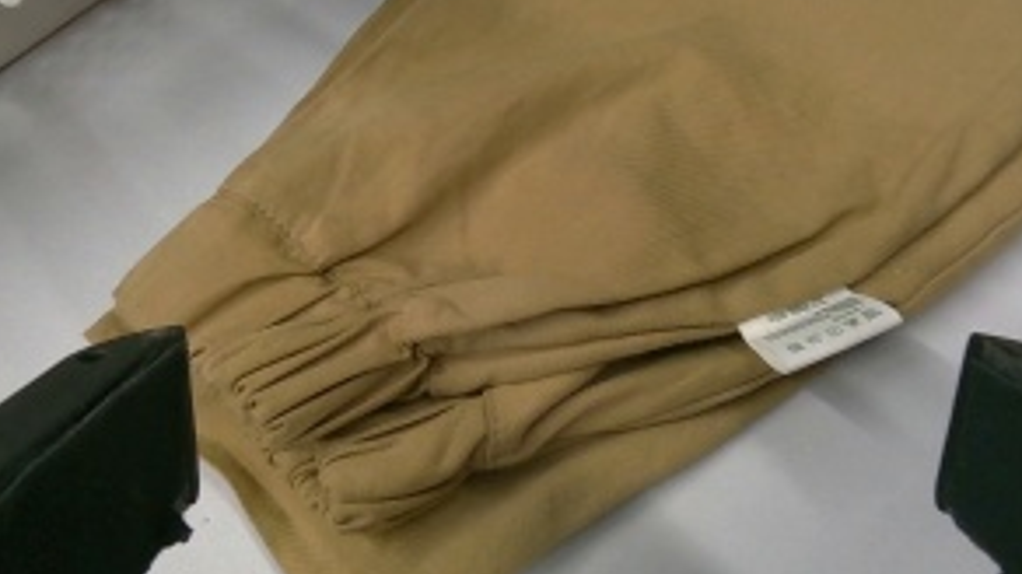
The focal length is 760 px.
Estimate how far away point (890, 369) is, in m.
0.163
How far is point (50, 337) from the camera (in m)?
0.226
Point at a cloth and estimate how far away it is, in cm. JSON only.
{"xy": [698, 106], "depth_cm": 18.9}
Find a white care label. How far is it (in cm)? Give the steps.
Location: (806, 334)
Edge pixels: (757, 350), (887, 307)
Span in the image = √((887 − 757)² + (350 − 307)²) = 137 px
Real span ≈ 2.6 cm
Depth = focal length × real span ÷ span in the image = 760 × 2.6 ÷ 137 = 14.4 cm
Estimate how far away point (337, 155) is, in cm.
18.8
